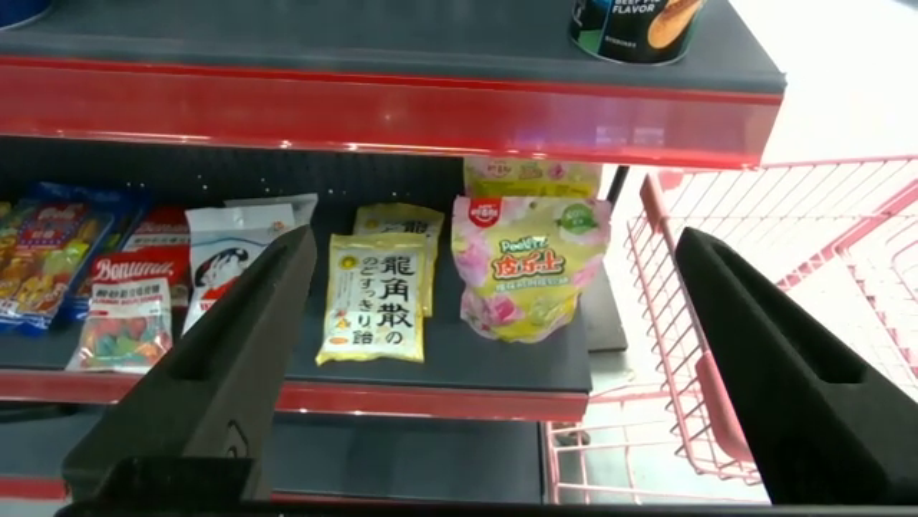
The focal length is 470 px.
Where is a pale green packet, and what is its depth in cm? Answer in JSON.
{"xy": [528, 266], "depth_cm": 52.9}
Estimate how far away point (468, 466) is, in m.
0.906
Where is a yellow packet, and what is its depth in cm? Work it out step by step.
Position in the image: (376, 295)
Edges: (328, 291), (425, 294)
Size in the image = sqrt((425 - 328)^2 + (294 - 291)^2) = 97 px
Real size: about 12.9 cm
Distance from the camera = focal length * real size / size in the image = 470 * 12.9 / 97 = 62.5 cm
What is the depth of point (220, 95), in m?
0.243
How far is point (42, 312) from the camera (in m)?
0.592
